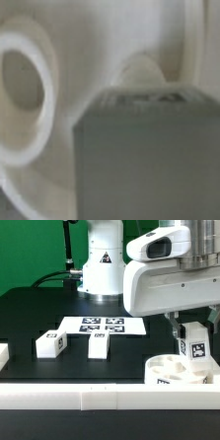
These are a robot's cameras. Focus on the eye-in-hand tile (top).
which farther the surface at (193, 65) vs the surface at (73, 84) ... surface at (73, 84)
camera-to-seat disc at (49, 176) distance (cm) ... 16.4
more distant: the surface at (61, 90) or the surface at (207, 57) ... surface at (61, 90)
estimated depth of the surface at (137, 43) (cm) ... 15.8
the surface at (49, 63) camera depth (cm) ... 14.6
camera range to the surface at (24, 125) (cm) ... 15.9
straight-line distance the seat disc at (49, 176) to the surface at (24, 125) (cm) ... 2.0
